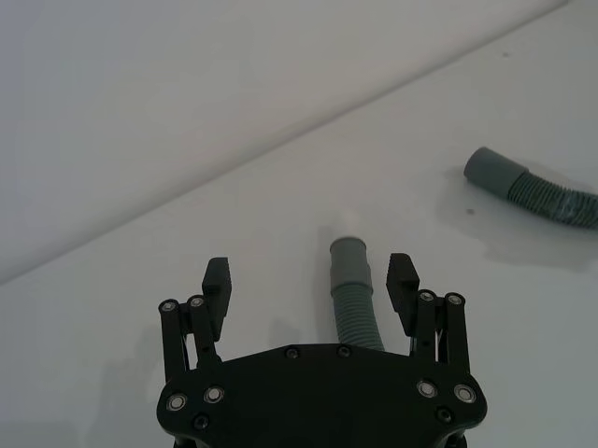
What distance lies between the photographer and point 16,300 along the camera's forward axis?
25.4 cm

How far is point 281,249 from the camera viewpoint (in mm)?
265

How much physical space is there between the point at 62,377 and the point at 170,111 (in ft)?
0.668

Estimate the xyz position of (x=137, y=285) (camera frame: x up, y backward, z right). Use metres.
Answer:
(-0.042, -0.261, -0.114)

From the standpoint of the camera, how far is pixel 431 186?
0.315m

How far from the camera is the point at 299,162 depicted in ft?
1.106

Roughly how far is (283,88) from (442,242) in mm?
205

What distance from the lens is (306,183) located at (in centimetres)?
31.5

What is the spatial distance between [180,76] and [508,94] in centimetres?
37.0

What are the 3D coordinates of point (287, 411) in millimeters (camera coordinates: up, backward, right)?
(-47, -92, -3)

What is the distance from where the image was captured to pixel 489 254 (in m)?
0.265

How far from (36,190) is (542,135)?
45.9 centimetres

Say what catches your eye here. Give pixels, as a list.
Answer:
- hose (355,302)

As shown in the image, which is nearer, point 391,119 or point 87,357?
point 87,357

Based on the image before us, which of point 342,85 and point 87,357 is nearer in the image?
point 87,357

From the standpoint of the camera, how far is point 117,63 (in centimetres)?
25.3

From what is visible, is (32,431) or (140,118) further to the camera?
(140,118)

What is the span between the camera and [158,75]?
0.901 feet
